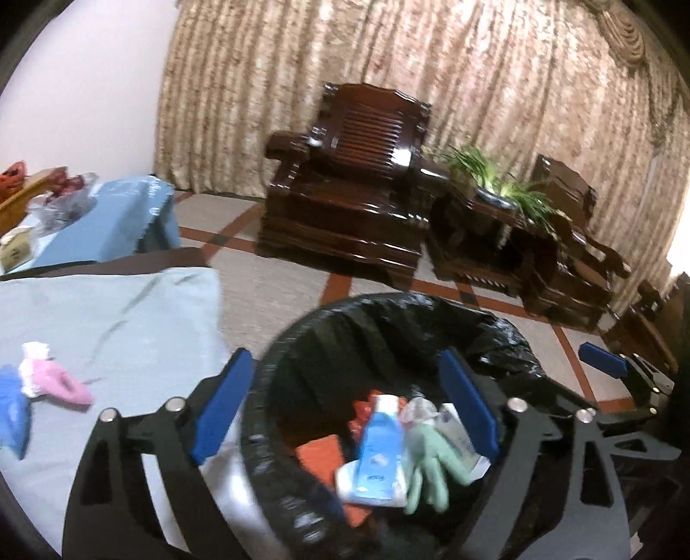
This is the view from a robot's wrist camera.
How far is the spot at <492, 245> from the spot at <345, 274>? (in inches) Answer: 48.0 in
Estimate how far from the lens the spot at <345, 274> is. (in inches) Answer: It's about 52.0 in away.
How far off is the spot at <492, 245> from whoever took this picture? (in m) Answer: Its depth is about 1.784 m.
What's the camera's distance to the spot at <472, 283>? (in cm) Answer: Around 151.5 cm.
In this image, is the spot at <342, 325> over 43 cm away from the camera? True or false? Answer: False.
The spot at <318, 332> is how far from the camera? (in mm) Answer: Depth: 286 mm.
